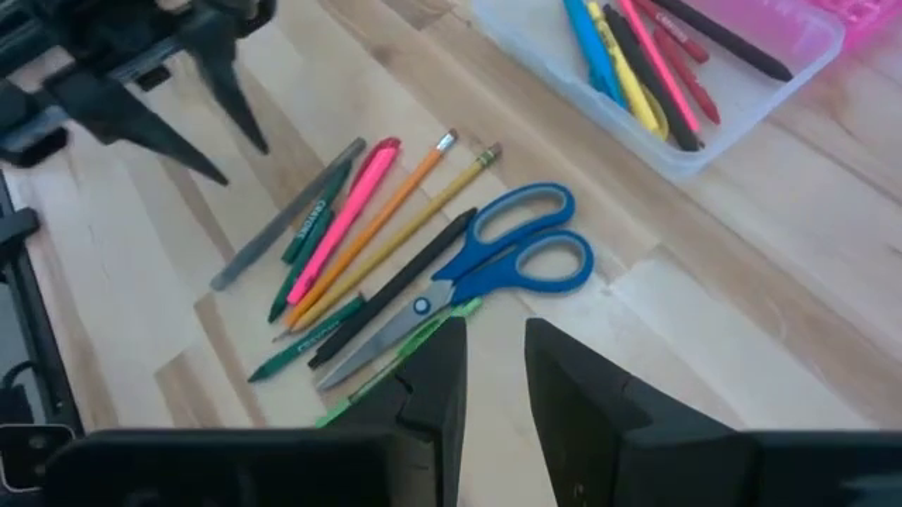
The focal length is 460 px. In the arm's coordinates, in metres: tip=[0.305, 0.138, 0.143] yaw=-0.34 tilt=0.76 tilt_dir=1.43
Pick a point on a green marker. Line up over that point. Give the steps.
Green marker: at (333, 321)
Where the gripper would land: (521, 394)
Offset right in the picture ≈ -0.117 m
Offset up in the picture ≈ 0.045 m
Picture right, in the arm's axes = (cos(yaw), sin(yaw)) = (cos(-0.34), sin(-0.34)) = (0.943, -0.333)
Picture up, in the arm's axes = (-sin(yaw), cos(yaw)) = (0.333, 0.943)
Move = offset right × picture right + offset up × picture up = -0.117 × (0.943, -0.333) + 0.045 × (0.333, 0.943) = (-0.095, 0.081) m
New position = tip + move = (0.305, 0.138) + (-0.095, 0.081) = (0.210, 0.219) m
Length of the move = √((-0.095)² + 0.081²) = 0.125 m
Lined up before moving (within 0.02 m)? 0.125 ≥ 0.02, so no
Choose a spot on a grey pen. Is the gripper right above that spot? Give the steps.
Grey pen: at (258, 245)
Where the gripper would land: (521, 394)
Offset right in the picture ≈ -0.182 m
Offset up in the picture ≈ 0.104 m
Picture right, in the arm's axes = (cos(yaw), sin(yaw)) = (cos(-0.34), sin(-0.34)) = (0.943, -0.333)
Picture up, in the arm's axes = (-sin(yaw), cos(yaw)) = (0.333, 0.943)
Move = offset right × picture right + offset up × picture up = -0.182 × (0.943, -0.333) + 0.104 × (0.333, 0.943) = (-0.137, 0.159) m
New position = tip + move = (0.305, 0.138) + (-0.137, 0.159) = (0.168, 0.297) m
Length of the move = √((-0.137)² + 0.159²) = 0.210 m
Lined up (within 0.02 m)? 0.210 ≥ 0.02, so no
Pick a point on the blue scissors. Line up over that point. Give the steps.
Blue scissors: at (477, 273)
Where the gripper would land: (521, 394)
Offset right in the picture ≈ -0.024 m
Offset up in the picture ≈ 0.071 m
Picture right, in the arm's axes = (cos(yaw), sin(yaw)) = (cos(-0.34), sin(-0.34)) = (0.943, -0.333)
Picture up, in the arm's axes = (-sin(yaw), cos(yaw)) = (0.333, 0.943)
Move = offset right × picture right + offset up × picture up = -0.024 × (0.943, -0.333) + 0.071 × (0.333, 0.943) = (0.001, 0.075) m
New position = tip + move = (0.305, 0.138) + (0.001, 0.075) = (0.306, 0.213) m
Length of the move = √(0.001² + 0.075²) = 0.075 m
Lined up before moving (within 0.02 m)? 0.075 ≥ 0.02, so no
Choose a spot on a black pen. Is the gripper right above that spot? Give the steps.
Black pen: at (768, 64)
Where the gripper would land: (521, 394)
Offset right in the picture ≈ 0.171 m
Offset up in the picture ≈ 0.204 m
Picture right, in the arm's axes = (cos(yaw), sin(yaw)) = (cos(-0.34), sin(-0.34)) = (0.943, -0.333)
Picture up, in the arm's axes = (-sin(yaw), cos(yaw)) = (0.333, 0.943)
Move = offset right × picture right + offset up × picture up = 0.171 × (0.943, -0.333) + 0.204 × (0.333, 0.943) = (0.229, 0.135) m
New position = tip + move = (0.305, 0.138) + (0.229, 0.135) = (0.534, 0.273) m
Length of the move = √(0.229² + 0.135²) = 0.266 m
Lined up (within 0.02 m)? 0.266 ≥ 0.02, so no
